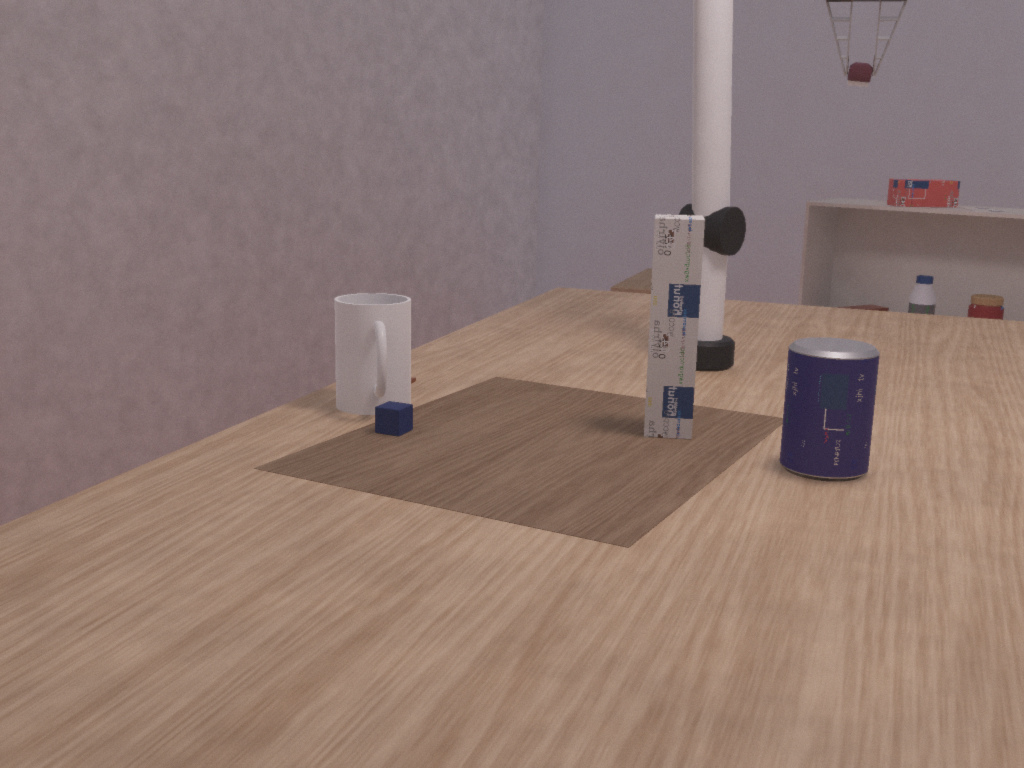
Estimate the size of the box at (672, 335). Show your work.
Real span ~ 20.6 cm
Edges: (667, 437), (679, 215)
Span in the image = sqrt((679 - 667)**2 + (437 - 215)**2) = 222 px
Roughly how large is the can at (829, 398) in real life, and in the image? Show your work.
Real span ~ 12.0 cm
Edges: (822, 480), (835, 338)
Span in the image = sqrt((835 - 822)**2 + (480 - 338)**2) = 143 px
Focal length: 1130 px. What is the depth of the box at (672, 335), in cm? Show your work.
Distance from the camera = focal length * real span / span in the image = 1130 * 20.6 / 222 = 104.9 cm
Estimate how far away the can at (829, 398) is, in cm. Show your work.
Distance from the camera = focal length * real span / span in the image = 1130 * 12.0 / 143 = 94.8 cm
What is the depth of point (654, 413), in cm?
105.4
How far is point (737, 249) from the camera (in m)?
1.337
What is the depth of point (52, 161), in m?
3.125
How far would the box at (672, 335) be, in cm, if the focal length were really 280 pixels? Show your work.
Distance from the camera = focal length * real span / span in the image = 280 * 20.6 / 222 = 26.0 cm
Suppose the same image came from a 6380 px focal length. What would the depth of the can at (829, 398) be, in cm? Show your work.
Distance from the camera = focal length * real span / span in the image = 6380 * 12.0 / 143 = 535.4 cm
